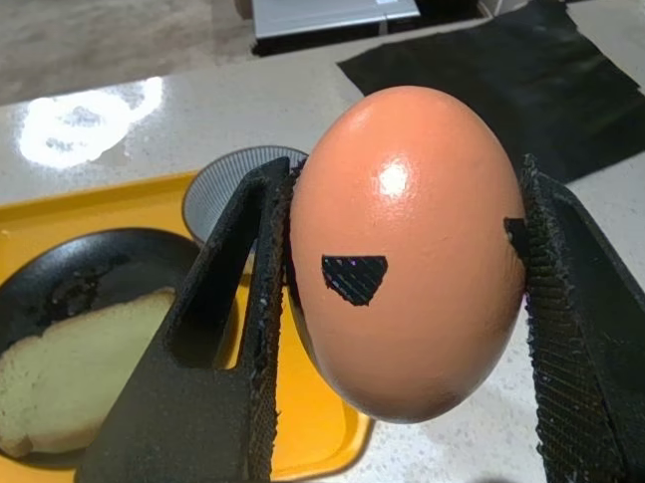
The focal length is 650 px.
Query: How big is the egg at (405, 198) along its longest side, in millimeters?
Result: approx. 57 millimeters
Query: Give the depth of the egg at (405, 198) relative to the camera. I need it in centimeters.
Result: approx. 9.6 centimeters
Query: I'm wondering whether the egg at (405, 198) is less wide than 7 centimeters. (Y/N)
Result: Y
